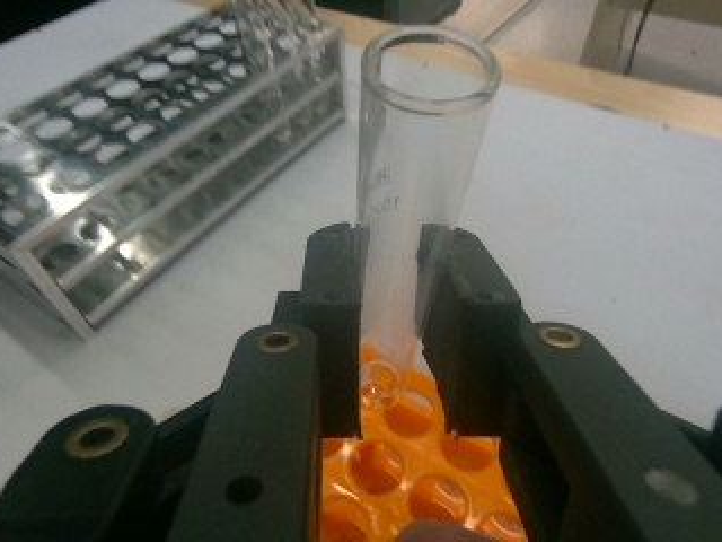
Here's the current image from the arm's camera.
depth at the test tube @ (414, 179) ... 7 centimetres.
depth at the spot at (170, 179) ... 27 centimetres.
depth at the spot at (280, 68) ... 30 centimetres.
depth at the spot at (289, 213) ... 31 centimetres.
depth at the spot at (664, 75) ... 173 centimetres.
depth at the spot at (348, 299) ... 8 centimetres.
